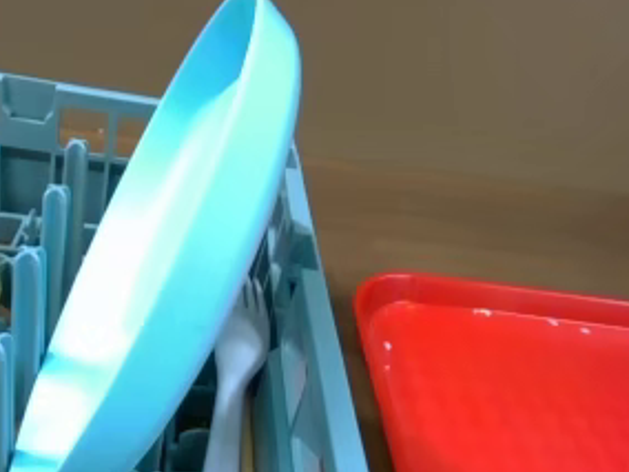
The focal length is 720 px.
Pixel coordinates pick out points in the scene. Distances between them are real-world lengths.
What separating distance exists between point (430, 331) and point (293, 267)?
0.574 ft

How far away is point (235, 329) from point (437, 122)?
0.407 metres

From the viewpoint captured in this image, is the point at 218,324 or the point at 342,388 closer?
the point at 218,324

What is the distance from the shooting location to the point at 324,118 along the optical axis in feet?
2.081

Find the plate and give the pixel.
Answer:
(167,251)

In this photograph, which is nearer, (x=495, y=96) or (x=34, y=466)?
(x=34, y=466)

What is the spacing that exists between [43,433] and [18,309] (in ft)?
0.164

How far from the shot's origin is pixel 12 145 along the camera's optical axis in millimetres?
402

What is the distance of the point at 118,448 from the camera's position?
0.174m

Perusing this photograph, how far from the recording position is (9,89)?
0.394 m

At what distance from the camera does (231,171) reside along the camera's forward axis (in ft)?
0.549

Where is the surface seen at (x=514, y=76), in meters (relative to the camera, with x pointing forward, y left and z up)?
(0.644, -0.177, 0.142)

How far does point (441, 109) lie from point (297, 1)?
6.52 inches

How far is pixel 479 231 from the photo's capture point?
0.588 metres

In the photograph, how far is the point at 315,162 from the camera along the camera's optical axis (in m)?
0.635

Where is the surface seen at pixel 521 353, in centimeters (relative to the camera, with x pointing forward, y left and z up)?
(44.9, -12.7, -7.2)

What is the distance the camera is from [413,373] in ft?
1.343

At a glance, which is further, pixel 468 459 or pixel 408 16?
pixel 408 16
